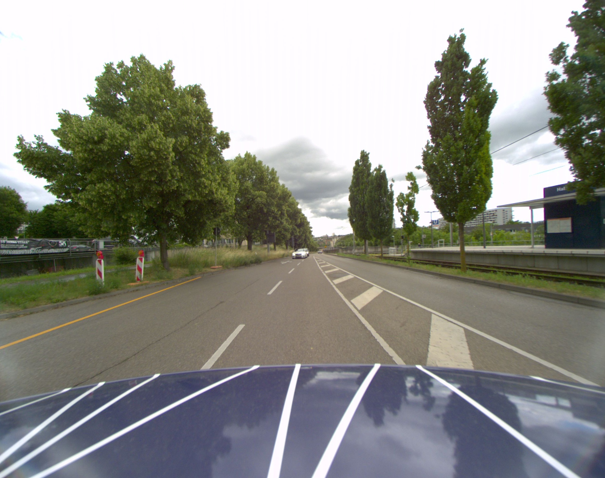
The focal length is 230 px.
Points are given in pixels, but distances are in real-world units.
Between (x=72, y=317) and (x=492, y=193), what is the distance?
15.6 meters

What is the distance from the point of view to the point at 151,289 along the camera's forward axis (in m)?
9.67

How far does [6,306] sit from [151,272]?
22.0 feet

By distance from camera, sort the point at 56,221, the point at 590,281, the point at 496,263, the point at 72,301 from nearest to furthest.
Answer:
the point at 72,301
the point at 590,281
the point at 496,263
the point at 56,221

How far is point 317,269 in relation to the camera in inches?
661

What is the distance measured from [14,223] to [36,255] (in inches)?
1911

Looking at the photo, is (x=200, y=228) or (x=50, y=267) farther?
(x=50, y=267)

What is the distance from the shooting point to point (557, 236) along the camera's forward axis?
549 inches

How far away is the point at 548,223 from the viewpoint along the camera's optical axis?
1442 cm

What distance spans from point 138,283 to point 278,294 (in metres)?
6.33

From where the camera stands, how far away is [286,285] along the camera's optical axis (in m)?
10.0

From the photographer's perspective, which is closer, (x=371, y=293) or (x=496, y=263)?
(x=371, y=293)

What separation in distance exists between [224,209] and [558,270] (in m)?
18.5

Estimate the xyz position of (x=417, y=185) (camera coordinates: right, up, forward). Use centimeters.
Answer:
(783, 360, 1627)

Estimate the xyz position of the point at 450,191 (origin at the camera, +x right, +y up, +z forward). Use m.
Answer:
(6.72, 2.16, 10.93)

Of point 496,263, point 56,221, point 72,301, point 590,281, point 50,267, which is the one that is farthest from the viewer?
point 56,221

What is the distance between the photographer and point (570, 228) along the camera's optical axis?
13362 mm

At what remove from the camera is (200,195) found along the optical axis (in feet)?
36.6

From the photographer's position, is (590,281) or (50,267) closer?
(590,281)

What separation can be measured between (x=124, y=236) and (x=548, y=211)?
23.4 metres

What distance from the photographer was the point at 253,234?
24.6 m

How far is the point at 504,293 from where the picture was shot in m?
7.27

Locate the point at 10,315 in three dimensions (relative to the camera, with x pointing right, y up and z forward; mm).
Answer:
(-7361, -1926, 5735)
